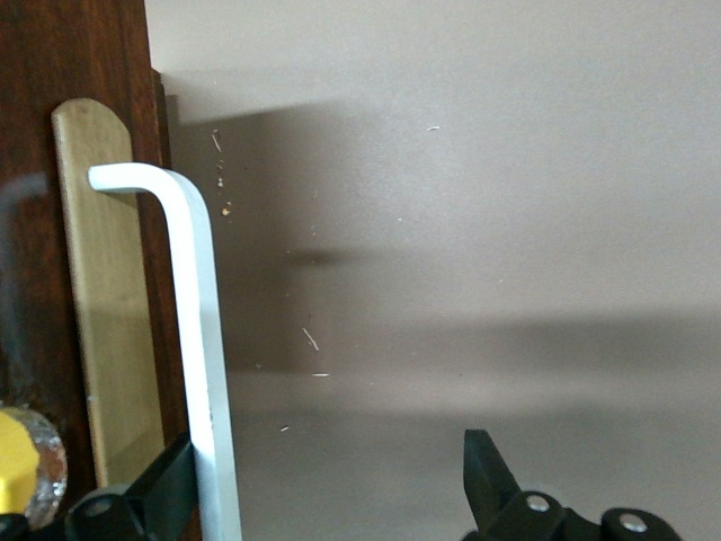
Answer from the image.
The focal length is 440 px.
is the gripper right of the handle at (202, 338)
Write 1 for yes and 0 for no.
1
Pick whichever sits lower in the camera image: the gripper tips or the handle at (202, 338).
the gripper tips
